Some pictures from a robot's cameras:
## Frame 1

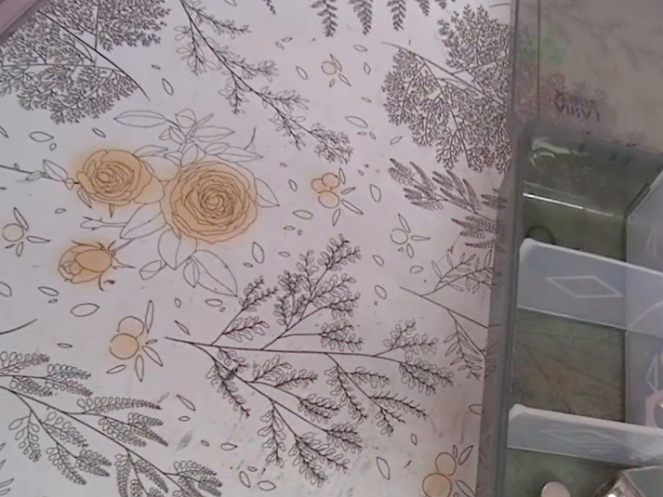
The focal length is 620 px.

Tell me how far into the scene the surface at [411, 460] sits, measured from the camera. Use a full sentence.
The surface at [411, 460] sits 25.9 cm from the camera.
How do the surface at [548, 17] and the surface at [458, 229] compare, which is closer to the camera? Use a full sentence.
Looking at the surface at [548, 17] and the surface at [458, 229], what sits nearer the lens is the surface at [458, 229].
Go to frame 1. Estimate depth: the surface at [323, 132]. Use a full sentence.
Along the camera's viewing axis, the surface at [323, 132] is 33.1 cm out.
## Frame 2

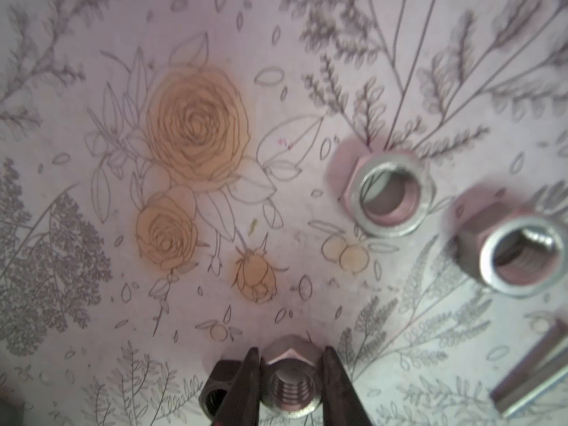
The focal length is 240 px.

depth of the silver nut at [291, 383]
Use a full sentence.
By my estimate, the silver nut at [291, 383] is 8.2 cm from the camera.
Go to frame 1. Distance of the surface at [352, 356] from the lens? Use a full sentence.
The camera sees the surface at [352, 356] at a depth of 28.0 cm.
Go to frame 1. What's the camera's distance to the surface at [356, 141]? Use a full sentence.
Relative to the camera, the surface at [356, 141] sits at a depth of 32.9 cm.
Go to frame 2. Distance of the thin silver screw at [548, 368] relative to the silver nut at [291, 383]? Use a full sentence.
The vector from the silver nut at [291, 383] to the thin silver screw at [548, 368] has a length of 8.6 cm.
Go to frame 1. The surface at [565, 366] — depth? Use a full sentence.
The distance between the camera and the surface at [565, 366] comes out to 27.7 cm.
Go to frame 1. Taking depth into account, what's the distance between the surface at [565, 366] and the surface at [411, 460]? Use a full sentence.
The straight-line distance between the surface at [565, 366] and the surface at [411, 460] is 8.5 cm.
